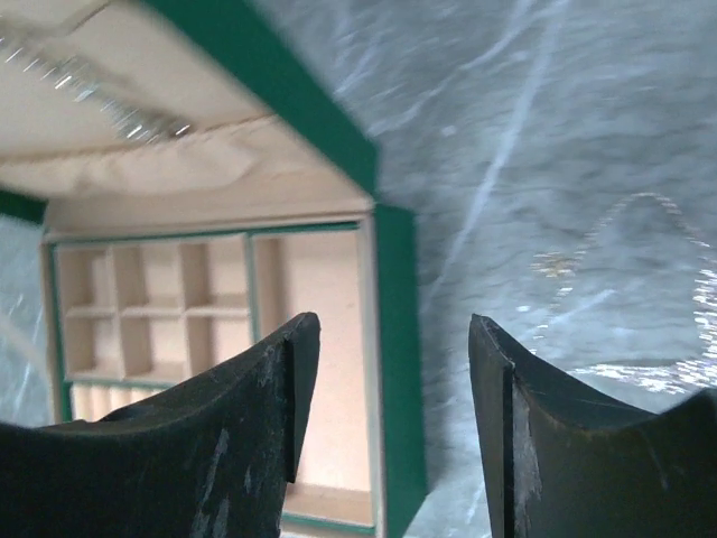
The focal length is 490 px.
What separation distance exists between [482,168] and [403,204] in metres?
0.050

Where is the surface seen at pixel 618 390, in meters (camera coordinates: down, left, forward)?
(0.064, -0.137, 0.242)

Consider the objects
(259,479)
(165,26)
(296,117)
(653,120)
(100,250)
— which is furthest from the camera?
(100,250)

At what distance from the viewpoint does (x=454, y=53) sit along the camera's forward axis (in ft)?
0.879

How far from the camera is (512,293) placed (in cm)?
26.2

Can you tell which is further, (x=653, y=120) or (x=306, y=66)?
(x=653, y=120)

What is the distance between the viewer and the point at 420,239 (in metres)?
0.283

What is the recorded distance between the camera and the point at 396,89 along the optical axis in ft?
0.931

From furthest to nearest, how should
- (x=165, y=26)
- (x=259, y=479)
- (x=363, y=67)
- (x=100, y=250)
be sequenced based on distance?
(x=100, y=250) → (x=363, y=67) → (x=165, y=26) → (x=259, y=479)

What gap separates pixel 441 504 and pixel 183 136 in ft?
0.800

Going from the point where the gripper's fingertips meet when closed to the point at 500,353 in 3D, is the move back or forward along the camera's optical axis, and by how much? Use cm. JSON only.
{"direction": "back", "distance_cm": 4.7}

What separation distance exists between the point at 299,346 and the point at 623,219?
0.193m

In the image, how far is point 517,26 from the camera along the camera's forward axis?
253 mm

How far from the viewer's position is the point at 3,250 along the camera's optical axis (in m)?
0.434

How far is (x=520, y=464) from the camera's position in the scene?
73 mm

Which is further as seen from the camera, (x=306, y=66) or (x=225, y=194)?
(x=225, y=194)

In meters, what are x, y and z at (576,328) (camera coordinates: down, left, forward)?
(0.032, -0.117, 0.249)

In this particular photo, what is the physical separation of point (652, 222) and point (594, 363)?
0.260ft

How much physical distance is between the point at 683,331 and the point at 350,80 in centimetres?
23.3

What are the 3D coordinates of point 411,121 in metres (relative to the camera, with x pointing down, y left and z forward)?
(-0.086, -0.031, 0.281)

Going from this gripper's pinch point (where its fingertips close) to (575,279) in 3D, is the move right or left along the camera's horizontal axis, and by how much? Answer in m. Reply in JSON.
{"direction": "right", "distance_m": 0.105}

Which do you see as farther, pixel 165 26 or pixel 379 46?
pixel 379 46

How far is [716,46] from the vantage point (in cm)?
21.5

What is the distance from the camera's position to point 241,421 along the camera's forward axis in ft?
0.274

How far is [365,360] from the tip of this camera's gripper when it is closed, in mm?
94

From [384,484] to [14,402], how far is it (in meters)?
0.363

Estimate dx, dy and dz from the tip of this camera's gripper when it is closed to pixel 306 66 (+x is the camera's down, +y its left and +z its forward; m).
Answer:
(-0.088, 0.029, 0.021)
